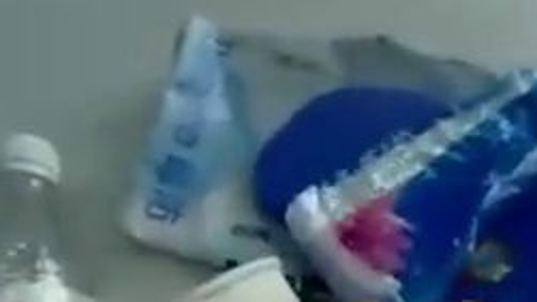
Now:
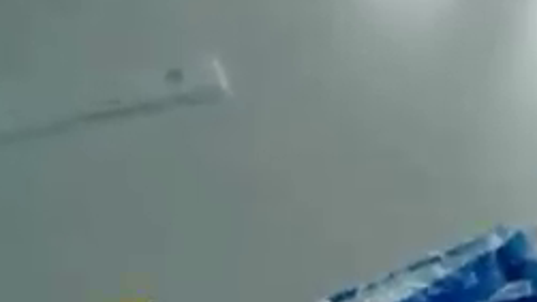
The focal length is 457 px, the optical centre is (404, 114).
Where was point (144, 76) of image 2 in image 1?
out of view
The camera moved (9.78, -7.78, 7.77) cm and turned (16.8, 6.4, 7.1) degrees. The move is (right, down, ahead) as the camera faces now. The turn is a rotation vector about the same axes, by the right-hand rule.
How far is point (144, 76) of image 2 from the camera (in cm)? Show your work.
In image 1: out of view, so can't triangulate
Depth by eye ≈ 33.4 cm
